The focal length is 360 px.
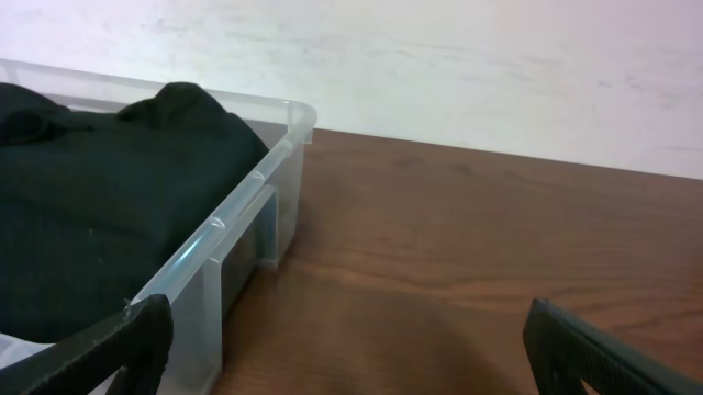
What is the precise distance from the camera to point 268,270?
34.4 cm

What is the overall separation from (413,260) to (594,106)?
40.9 centimetres

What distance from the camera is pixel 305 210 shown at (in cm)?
43.0

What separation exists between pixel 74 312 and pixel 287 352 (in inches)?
5.87

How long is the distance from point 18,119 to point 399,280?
32.9 cm

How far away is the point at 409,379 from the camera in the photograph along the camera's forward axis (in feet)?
0.859

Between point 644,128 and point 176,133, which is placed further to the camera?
point 644,128

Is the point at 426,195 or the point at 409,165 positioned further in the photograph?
the point at 409,165

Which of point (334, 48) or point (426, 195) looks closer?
point (426, 195)

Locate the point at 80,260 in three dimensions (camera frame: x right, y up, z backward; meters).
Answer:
(-0.136, -0.033, -0.180)

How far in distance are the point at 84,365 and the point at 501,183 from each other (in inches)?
20.75

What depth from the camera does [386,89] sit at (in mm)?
583

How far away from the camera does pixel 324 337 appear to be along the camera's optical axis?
0.286 meters

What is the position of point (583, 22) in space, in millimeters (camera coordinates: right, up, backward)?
(327, 241, -490)

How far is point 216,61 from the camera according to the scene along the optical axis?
0.610m

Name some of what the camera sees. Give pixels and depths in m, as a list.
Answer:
- white wall (495,66): 0.537 m

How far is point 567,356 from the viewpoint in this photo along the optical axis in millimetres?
77

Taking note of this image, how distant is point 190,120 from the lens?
296 mm
